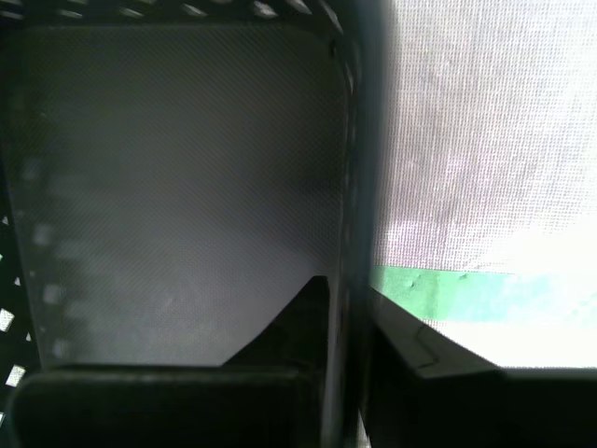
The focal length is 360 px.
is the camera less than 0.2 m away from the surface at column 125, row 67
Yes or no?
Yes

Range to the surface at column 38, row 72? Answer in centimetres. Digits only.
11.6

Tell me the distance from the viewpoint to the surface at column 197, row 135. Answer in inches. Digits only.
4.6

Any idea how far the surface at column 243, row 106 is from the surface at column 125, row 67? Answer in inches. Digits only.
1.6

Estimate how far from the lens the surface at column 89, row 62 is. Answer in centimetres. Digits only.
11.3

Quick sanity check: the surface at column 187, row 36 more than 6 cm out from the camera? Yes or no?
Yes

